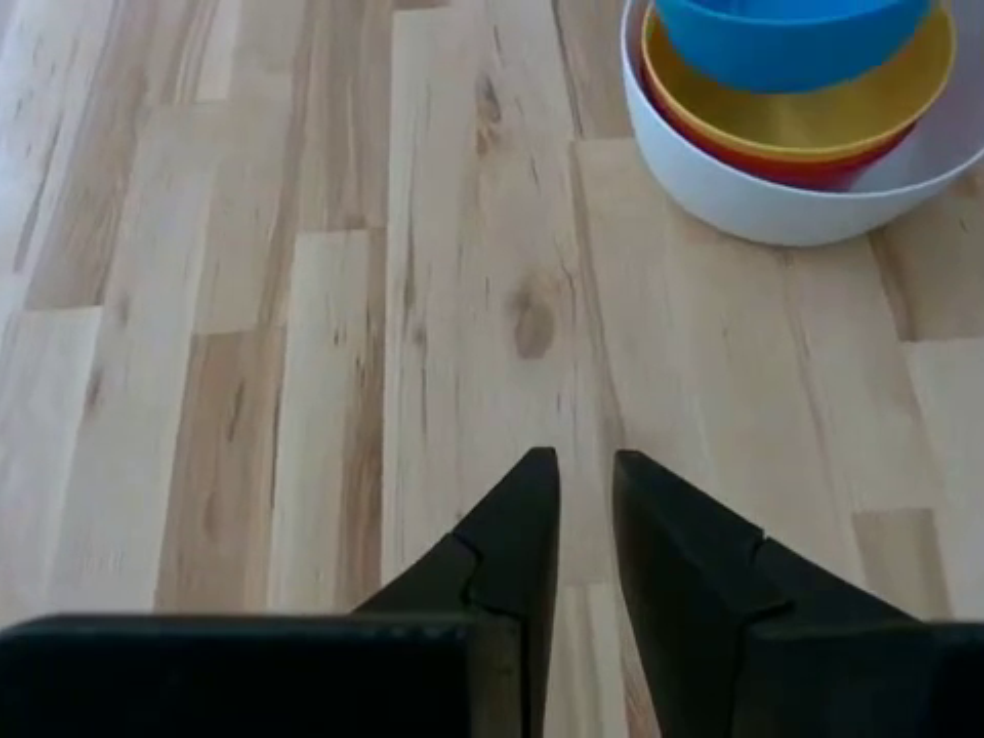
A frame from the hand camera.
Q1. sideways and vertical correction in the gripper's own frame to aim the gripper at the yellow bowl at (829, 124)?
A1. 0.114 meters right; 0.061 meters up

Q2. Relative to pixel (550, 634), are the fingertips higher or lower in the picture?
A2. Higher

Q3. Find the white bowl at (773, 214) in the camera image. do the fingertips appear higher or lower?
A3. Lower

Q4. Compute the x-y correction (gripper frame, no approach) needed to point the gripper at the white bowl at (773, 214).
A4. 0.087 meters right; 0.026 meters up

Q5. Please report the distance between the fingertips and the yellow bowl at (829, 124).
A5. Around 0.234 meters

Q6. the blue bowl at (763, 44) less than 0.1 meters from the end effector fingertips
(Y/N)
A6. N

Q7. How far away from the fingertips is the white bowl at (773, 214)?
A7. Around 0.195 meters

